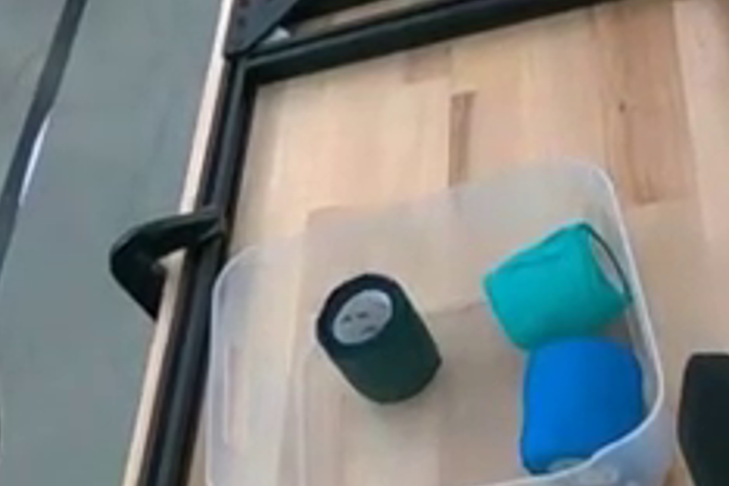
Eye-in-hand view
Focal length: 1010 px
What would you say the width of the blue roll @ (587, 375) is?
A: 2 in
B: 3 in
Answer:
A
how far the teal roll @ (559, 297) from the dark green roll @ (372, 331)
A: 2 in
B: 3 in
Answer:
B
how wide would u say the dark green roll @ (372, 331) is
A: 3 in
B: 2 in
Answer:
B
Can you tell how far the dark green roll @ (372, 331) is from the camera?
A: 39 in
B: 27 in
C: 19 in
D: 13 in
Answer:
C
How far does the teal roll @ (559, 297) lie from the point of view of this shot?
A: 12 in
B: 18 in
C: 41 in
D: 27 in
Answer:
B
